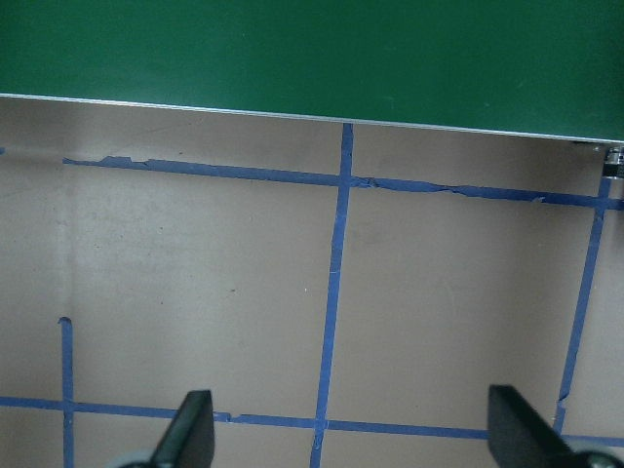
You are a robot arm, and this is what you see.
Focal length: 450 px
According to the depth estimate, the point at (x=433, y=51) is 32.2 cm from the camera.
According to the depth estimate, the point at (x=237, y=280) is 42.4 cm from the camera.
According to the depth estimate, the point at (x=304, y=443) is 45.8 cm from the camera.
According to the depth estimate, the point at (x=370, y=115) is 32.7 cm from the camera.
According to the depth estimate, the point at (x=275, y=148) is 40.1 cm from the camera.
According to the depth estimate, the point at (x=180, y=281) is 42.3 cm from the camera.
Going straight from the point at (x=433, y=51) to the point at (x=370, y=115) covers 6.3 cm.
